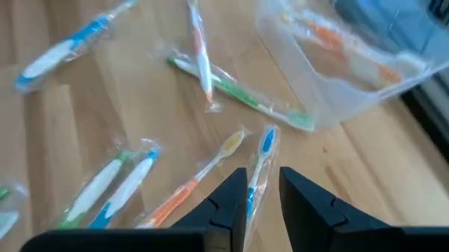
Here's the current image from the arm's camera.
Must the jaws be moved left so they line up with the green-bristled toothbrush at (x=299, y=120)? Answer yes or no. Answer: no
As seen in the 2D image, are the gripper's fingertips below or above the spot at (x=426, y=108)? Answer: below
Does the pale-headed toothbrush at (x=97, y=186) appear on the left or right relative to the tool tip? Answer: left
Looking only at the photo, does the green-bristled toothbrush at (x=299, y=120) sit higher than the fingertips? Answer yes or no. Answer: yes
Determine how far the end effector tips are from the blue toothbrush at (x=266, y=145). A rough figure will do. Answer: roughly 5 inches
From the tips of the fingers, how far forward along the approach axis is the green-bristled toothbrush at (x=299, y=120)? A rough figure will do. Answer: roughly 6 inches
